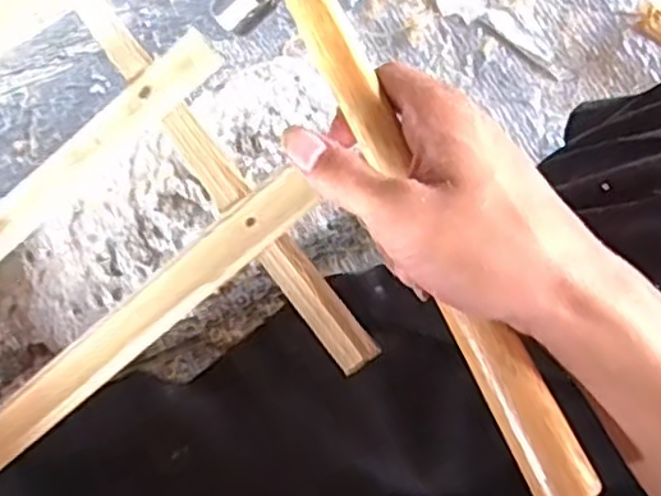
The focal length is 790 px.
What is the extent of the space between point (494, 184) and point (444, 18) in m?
0.304

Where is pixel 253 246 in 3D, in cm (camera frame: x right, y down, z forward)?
(-3.5, -0.1, 37.0)

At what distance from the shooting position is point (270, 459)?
0.423 m

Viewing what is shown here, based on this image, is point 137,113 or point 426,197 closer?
point 426,197

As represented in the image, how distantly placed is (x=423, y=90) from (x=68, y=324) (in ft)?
0.812

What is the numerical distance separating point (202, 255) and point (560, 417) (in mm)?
173

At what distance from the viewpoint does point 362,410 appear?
0.391m

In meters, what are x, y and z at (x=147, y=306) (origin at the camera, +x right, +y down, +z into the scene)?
(-0.085, 0.027, 0.377)

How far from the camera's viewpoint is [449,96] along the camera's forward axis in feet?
0.997

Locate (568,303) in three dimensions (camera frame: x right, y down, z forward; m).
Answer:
(0.083, 0.019, 0.272)

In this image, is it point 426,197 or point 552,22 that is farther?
point 552,22

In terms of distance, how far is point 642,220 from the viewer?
1.033 feet

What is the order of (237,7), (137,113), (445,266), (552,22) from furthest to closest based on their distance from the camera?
(552,22)
(137,113)
(237,7)
(445,266)

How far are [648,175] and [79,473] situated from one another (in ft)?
1.103

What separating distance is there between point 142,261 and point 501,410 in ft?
0.754

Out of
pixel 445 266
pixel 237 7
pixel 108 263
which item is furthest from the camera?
pixel 108 263

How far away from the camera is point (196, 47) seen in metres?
0.398

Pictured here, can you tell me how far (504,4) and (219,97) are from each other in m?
0.223

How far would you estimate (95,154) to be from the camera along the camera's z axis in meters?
0.408

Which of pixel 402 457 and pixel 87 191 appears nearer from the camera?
pixel 402 457

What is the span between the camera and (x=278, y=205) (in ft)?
1.228

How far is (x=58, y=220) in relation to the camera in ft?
1.496

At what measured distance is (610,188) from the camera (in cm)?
32.5
